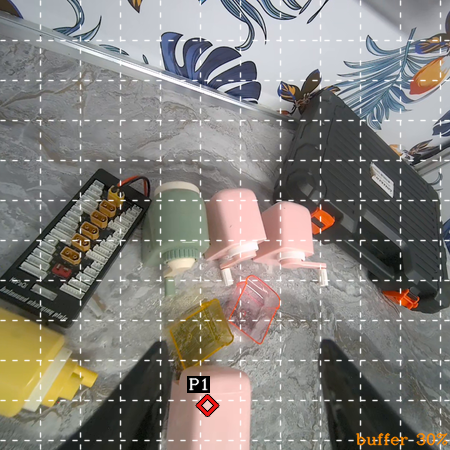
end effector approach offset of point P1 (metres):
0.052
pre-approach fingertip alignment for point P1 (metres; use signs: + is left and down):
+0.030, +0.131
